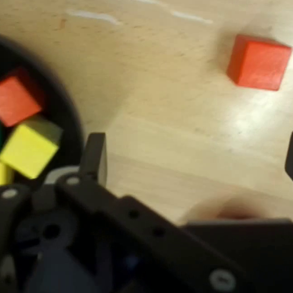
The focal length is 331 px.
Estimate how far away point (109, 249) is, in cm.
9.8
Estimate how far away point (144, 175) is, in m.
0.334
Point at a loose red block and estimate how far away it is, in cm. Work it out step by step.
Location: (258, 65)
Edge pixels: (230, 56), (285, 70)
Apparent span = sqrt((285 - 230)^2 + (70 - 56)^2) = 57 px
True span ≈ 4.5 cm
Distance from the camera = focal length * true span / apparent span = 331 * 4.5 / 57 = 26.1 cm
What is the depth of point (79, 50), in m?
0.281
